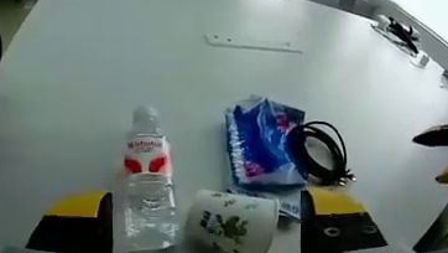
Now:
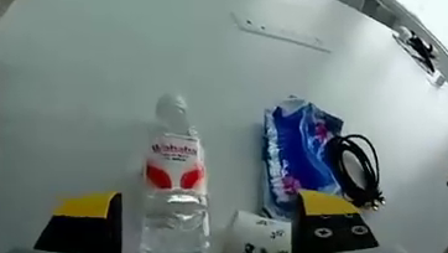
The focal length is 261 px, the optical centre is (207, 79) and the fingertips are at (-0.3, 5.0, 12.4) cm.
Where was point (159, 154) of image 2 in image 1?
[132, 150]
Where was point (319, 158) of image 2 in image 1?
[281, 145]
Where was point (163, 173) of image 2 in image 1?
[136, 161]
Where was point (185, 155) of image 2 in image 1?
[152, 147]
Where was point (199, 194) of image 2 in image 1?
[165, 176]
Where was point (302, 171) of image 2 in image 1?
[262, 157]
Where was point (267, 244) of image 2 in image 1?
[221, 211]
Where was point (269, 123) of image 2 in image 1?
[230, 120]
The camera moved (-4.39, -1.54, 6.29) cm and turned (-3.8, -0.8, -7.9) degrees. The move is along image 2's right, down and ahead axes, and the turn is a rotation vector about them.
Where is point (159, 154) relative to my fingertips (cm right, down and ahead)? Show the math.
Same point in image 1: (132, 150)
Lens distortion: small
Corrected for the turn = (132, 150) rotated by (3.8, 0.8, 7.9) degrees = (129, 121)
Parallax in y = 121 - 154 = -33 px
Pixels from centre = 121 - 79 = 42 px
Depth = (focal length * move down - pixels from centre * move ahead) / parallax = (261 * (-1.54) - 42 * 6.29) / (-33) = (-401.94 - 264.18) / (-33) = -666.12 / (-33) = 20.2 cm
Right of the camera ~ -3.9 cm
Down from the camera ~ 6.0 cm
From the fingertips = (right, down, depth) - fingertips = (-3.9, 6.0, 20.2) - (-0.3, 5.0, 12.4) = (-3.6, 1.0, 7.8) cm
Between the fingers? no
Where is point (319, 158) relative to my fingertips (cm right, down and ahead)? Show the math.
Same point in image 1: (281, 145)
Lens distortion: too large to triangulate
Depth ~ 31.4 cm
Right of the camera ~ 15.0 cm
Down from the camera ~ 10.4 cm
From the fingertips = (right, down, depth) - fingertips = (15.0, 10.4, 31.4) - (-0.3, 5.0, 12.4) = (15.3, 5.4, 19.0) cm
Between the fingers? no
